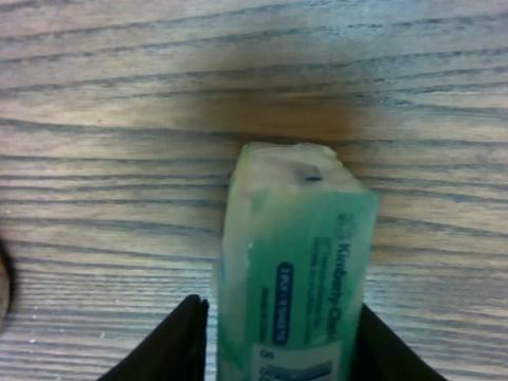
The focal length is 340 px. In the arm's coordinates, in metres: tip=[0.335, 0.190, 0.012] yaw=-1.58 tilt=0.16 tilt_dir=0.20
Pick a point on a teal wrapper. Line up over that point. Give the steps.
Teal wrapper: pixel (302, 206)
Going straight down, the gripper lands at: (285, 279)
Offset right in the image: about 0.004 m
Offset up in the image: about 0.040 m
Image right, in the arm's axes = (cos(yaw), sin(yaw)) = (cos(-1.58), sin(-1.58)) = (-0.009, -1.000)
Image up, in the arm's axes = (-sin(yaw), cos(yaw)) = (1.000, -0.009)
Move = offset right * image right + offset up * image up = 0.004 * (-0.009, -1.000) + 0.040 * (1.000, -0.009) = (0.040, -0.004) m
Target = tip + move = (0.335, 0.190) + (0.040, -0.004) = (0.375, 0.186) m
Length of the move = sqrt(0.040^2 + (-0.004)^2) = 0.040 m
Lined up before the move (within 0.02 m)? 0.040 >= 0.02, so no
